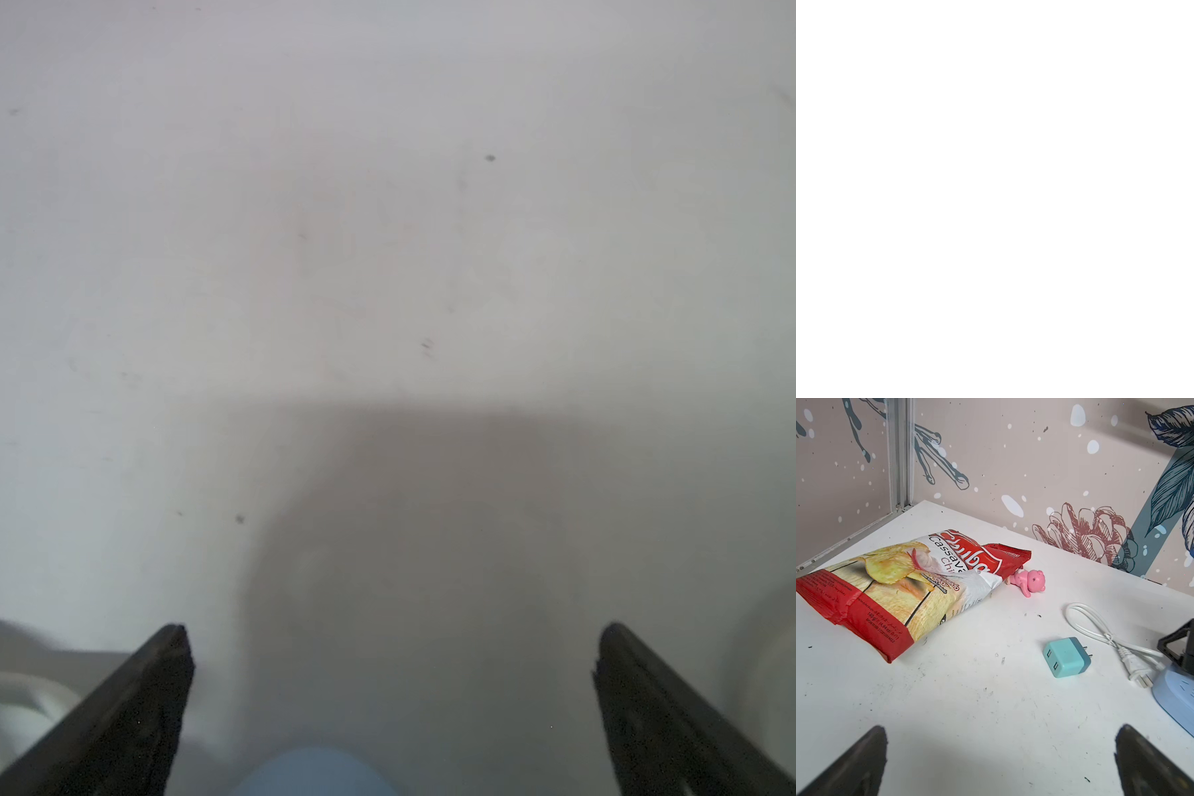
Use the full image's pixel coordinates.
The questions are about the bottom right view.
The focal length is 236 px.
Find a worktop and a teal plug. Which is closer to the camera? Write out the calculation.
Worktop: pixel (956, 742), depth ≈ 21.7 cm
Teal plug: pixel (1066, 657), depth ≈ 29.1 cm
Compare the depths: 21.7 < 29.1
Closer to the camera: worktop
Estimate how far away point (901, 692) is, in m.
0.24
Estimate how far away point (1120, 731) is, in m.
0.09
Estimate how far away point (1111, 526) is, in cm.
55.5
